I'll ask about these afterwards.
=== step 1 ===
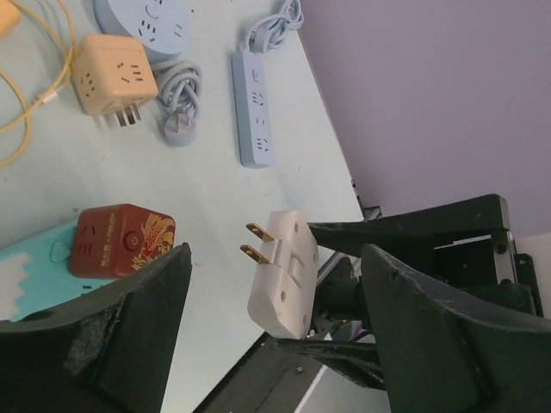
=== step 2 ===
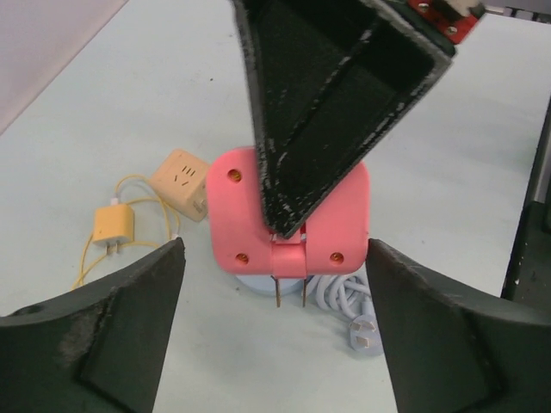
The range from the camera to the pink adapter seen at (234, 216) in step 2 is 14 centimetres.
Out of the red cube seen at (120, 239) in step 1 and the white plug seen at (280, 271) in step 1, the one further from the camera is the red cube.
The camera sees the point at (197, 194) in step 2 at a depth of 37 centimetres.
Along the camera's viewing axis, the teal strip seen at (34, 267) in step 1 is 24 centimetres out.
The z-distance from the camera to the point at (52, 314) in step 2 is 7 centimetres.
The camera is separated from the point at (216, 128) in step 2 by 47 centimetres.
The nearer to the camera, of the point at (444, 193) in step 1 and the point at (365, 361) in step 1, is the point at (365, 361) in step 1.
